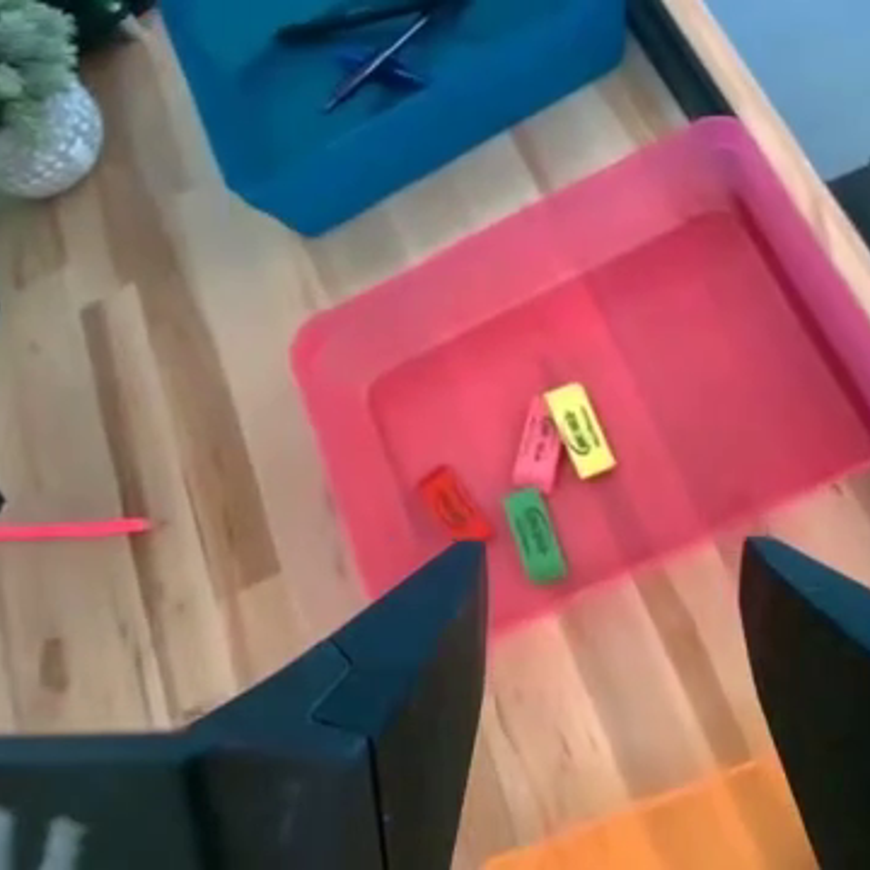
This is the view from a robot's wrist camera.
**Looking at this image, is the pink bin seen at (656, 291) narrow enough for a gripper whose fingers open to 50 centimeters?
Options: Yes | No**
Yes

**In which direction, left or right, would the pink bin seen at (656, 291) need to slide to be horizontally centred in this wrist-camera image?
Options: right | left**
left

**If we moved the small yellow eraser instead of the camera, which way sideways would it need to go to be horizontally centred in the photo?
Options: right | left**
left

